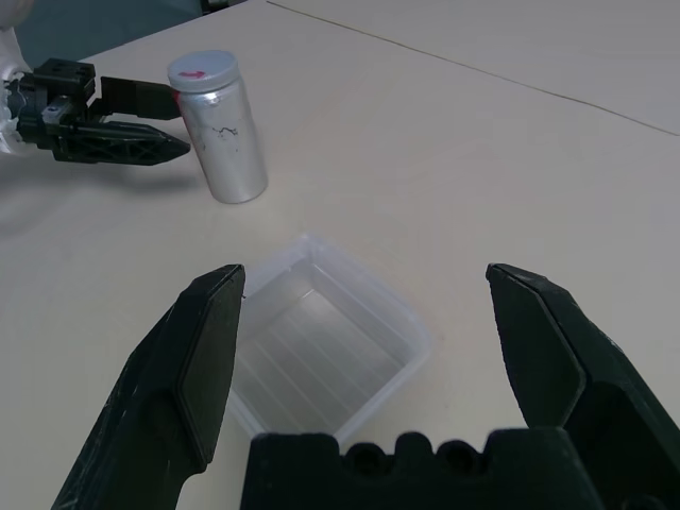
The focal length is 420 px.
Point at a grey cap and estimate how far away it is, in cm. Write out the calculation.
Position in the image: (202, 71)
Edge pixels: (168, 77), (237, 65)
Apparent size = √((237 − 168)² + (77 − 65)²) = 70 px
Real size ≈ 5.0 cm
Distance = focal length × real size ÷ apparent size = 420 × 5.0 ÷ 70 = 30.0 cm
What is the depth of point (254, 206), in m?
0.367
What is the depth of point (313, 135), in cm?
44.2
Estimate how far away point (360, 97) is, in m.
0.494
